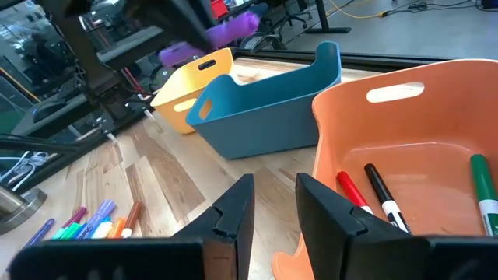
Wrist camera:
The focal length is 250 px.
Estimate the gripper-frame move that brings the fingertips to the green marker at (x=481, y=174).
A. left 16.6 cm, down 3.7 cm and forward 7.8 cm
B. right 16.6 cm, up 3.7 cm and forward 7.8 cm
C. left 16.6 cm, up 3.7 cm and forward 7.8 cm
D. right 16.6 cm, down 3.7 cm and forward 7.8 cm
D.

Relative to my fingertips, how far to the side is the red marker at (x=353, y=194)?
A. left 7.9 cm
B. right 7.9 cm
B.

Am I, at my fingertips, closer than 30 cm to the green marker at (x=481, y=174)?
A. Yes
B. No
A.

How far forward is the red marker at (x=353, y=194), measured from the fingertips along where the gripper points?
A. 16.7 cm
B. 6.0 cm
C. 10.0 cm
C.

